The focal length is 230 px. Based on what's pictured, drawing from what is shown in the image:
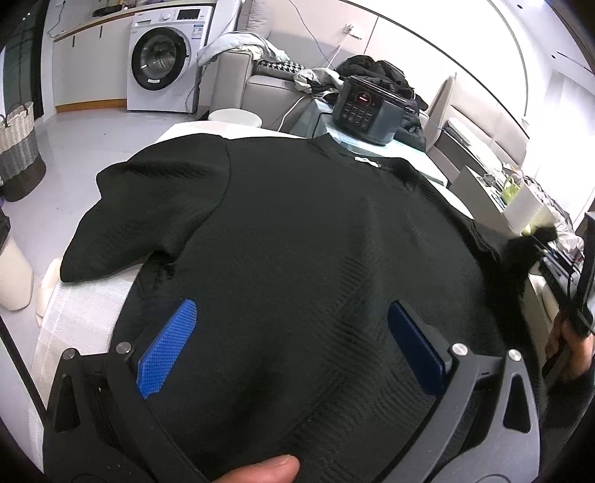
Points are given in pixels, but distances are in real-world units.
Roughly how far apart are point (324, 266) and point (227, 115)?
130.3 centimetres

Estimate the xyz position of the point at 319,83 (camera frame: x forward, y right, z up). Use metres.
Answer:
(1.297, 0.188, 1.033)

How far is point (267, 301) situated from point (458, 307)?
0.265 meters

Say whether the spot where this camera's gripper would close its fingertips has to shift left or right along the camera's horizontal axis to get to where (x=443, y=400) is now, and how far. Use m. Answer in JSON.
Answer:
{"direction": "right", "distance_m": 0.043}

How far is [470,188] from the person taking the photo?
67.9cm

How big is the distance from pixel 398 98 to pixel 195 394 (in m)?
1.079

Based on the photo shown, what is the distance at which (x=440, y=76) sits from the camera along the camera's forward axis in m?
1.793

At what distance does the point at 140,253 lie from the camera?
0.574 feet

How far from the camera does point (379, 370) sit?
179 millimetres

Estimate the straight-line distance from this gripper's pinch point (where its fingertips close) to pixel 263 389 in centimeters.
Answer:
9.3

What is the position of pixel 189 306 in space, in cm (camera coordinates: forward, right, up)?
(10.5, -5.2, -3.6)

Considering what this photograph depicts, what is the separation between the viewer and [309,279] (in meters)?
0.232

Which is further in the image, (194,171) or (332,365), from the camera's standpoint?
(194,171)

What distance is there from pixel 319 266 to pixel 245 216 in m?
0.100

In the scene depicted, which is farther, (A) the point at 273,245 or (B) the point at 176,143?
(B) the point at 176,143

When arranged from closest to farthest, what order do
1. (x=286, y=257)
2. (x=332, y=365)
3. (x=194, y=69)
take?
(x=332, y=365), (x=286, y=257), (x=194, y=69)

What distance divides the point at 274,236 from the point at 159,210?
0.424 ft

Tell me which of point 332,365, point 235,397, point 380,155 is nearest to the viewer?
point 235,397

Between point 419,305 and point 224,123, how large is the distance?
1.662ft

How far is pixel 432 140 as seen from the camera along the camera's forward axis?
2087 millimetres

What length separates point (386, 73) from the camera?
63.06 inches

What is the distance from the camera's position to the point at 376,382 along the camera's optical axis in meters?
0.170

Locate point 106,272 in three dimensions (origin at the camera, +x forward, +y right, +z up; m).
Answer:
(0.165, -0.179, -0.035)

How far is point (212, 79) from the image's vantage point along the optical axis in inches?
57.38

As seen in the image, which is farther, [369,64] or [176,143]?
[369,64]

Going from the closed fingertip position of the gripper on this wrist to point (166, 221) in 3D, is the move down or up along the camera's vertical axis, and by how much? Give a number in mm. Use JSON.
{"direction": "up", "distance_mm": 49}

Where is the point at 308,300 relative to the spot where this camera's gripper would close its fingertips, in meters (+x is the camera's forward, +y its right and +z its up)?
(0.087, 0.016, -0.029)
